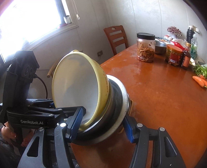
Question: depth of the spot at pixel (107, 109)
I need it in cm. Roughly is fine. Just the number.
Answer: 9

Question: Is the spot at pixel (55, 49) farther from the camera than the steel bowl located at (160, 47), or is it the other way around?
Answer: spot at pixel (55, 49)

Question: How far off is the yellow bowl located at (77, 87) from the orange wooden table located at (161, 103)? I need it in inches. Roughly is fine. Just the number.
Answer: 9

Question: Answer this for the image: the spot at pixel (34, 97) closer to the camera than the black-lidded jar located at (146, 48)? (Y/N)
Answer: N

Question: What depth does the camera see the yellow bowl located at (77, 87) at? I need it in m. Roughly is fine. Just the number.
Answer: 0.15

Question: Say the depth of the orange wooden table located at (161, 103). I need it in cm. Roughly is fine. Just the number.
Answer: 19

